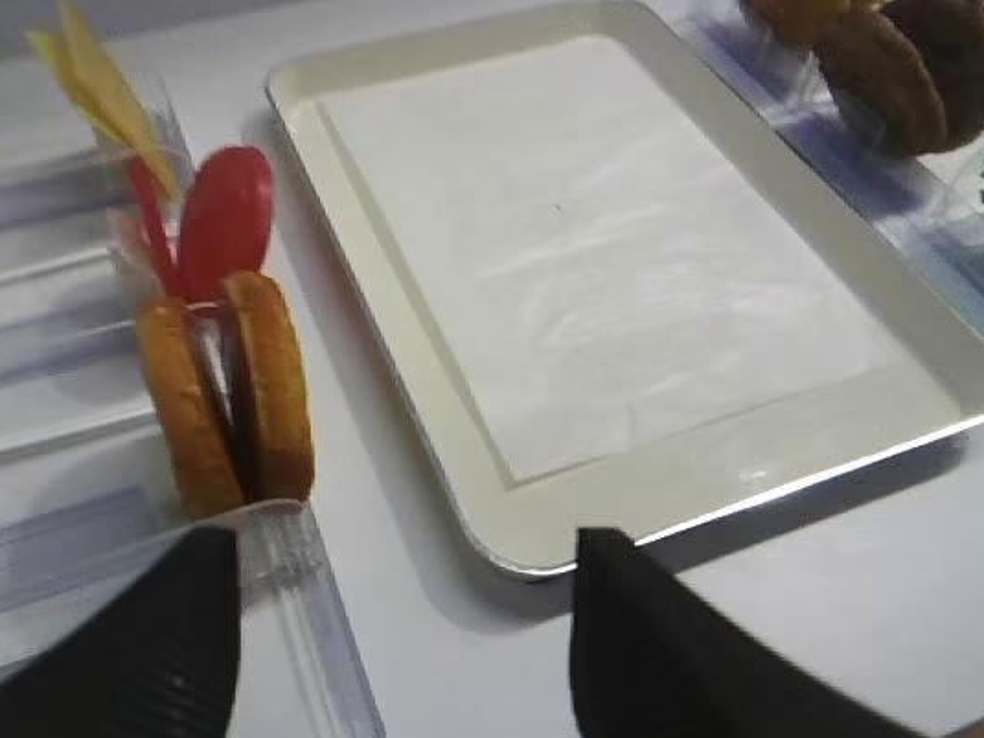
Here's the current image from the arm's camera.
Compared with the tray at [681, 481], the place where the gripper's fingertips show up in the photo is lower.
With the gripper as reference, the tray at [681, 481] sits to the right.
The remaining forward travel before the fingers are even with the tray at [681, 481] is 10 inches.
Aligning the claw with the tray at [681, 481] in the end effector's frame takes 5 inches to the right and 4 inches down.
